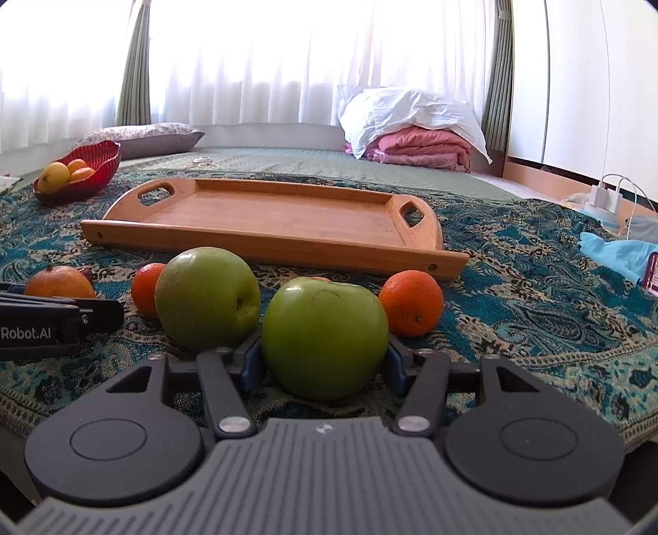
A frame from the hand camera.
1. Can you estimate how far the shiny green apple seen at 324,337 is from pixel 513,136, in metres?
1.820 metres
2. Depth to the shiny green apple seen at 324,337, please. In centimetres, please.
10.2 centimetres
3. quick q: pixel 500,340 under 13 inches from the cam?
yes
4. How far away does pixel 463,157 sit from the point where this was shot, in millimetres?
1359 millimetres
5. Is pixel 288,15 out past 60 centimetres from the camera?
yes
